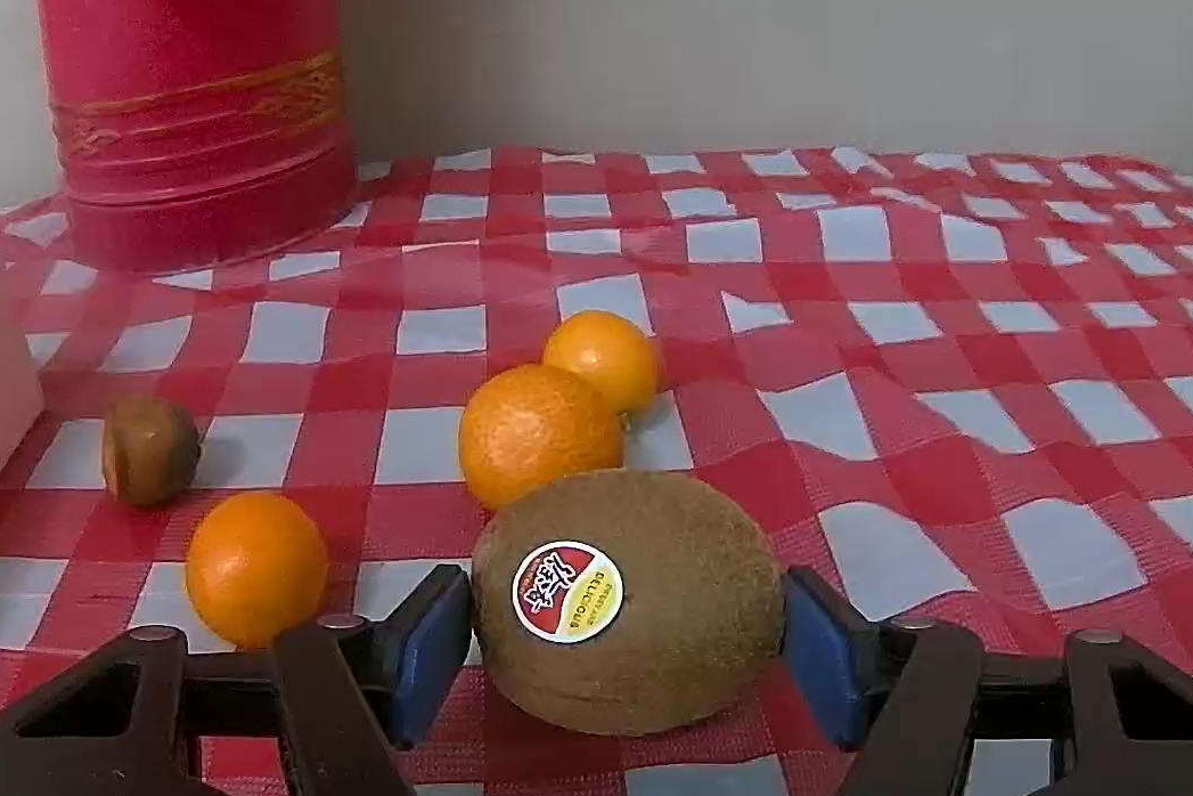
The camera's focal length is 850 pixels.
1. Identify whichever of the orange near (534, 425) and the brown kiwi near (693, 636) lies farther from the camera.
The orange.
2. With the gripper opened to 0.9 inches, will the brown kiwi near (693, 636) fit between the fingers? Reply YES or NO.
NO.
